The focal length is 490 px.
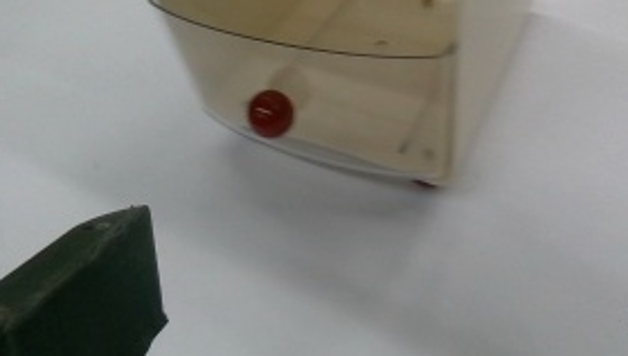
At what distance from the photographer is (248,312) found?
19.4cm

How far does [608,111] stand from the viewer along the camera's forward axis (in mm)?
219

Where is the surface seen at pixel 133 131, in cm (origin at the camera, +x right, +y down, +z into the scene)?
(-9.7, -2.5, 27.5)

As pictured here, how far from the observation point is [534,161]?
0.691 ft

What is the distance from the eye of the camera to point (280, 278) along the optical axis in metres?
0.200

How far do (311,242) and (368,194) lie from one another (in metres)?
0.033

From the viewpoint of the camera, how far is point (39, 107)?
0.306 m

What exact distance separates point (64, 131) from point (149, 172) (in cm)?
7.0

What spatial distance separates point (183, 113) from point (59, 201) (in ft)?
0.248

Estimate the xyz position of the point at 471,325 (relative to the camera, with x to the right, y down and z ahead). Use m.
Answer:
(0.057, 0.053, 0.172)

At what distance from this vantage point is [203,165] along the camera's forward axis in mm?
249

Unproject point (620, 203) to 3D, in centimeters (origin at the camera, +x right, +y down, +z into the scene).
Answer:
(12.5, 1.0, 18.9)

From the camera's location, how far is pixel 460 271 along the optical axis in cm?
18.6

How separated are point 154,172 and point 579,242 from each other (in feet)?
0.650

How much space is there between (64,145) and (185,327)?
0.142 metres

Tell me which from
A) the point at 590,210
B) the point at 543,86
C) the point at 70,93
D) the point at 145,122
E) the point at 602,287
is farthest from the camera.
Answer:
the point at 70,93

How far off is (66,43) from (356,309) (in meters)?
0.281

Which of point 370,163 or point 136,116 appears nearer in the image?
point 370,163

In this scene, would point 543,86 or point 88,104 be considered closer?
point 543,86

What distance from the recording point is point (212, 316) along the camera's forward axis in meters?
0.196

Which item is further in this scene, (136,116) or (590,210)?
(136,116)

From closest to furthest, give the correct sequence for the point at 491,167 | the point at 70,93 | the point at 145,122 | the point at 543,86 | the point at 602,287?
the point at 602,287
the point at 491,167
the point at 543,86
the point at 145,122
the point at 70,93

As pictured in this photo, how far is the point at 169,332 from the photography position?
0.195 meters
